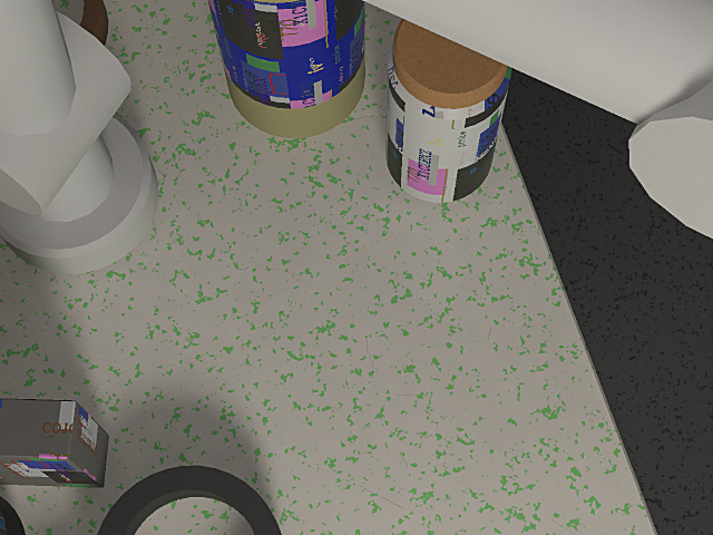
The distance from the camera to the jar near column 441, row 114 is 63.3cm.
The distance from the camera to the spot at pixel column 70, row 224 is 70.4cm.
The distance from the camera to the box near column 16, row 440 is 61.0cm.
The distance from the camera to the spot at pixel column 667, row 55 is 36.2cm.
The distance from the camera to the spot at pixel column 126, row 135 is 72.3cm.
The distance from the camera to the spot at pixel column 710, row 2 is 36.0cm.
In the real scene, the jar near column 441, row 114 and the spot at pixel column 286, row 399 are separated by 19.1cm, point to point.
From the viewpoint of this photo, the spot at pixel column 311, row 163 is 75.4cm away.
